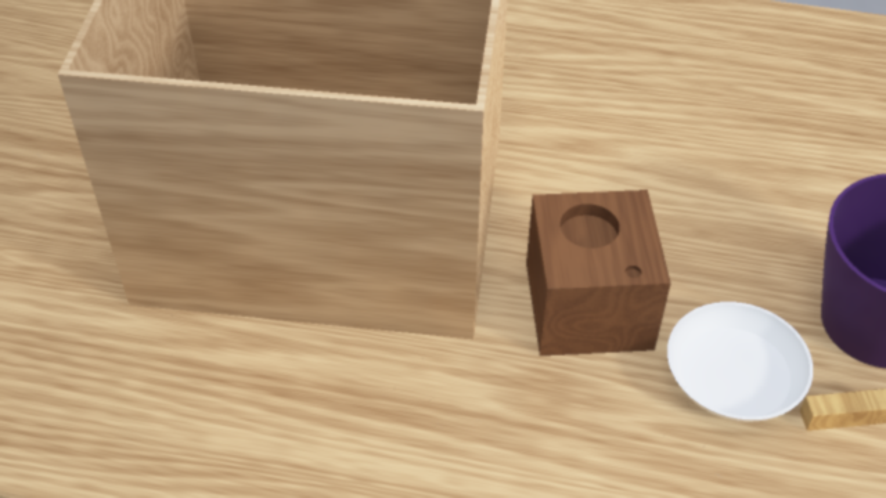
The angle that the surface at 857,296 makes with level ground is 80°.
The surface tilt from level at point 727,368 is 0°.
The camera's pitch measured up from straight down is 41°.
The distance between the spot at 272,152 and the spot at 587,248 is 21.6 centimeters.
